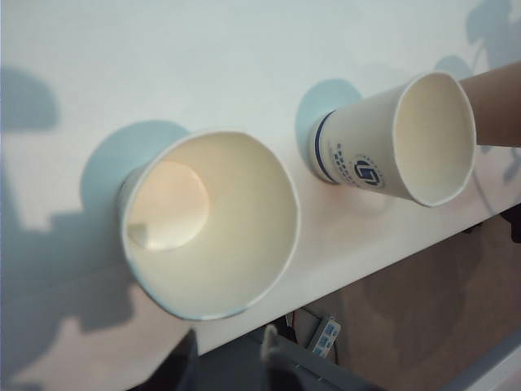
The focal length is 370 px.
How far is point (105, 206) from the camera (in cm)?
20.2
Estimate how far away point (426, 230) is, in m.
0.342
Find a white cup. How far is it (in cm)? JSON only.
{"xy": [424, 122], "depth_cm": 23.6}
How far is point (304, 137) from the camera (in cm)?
26.5
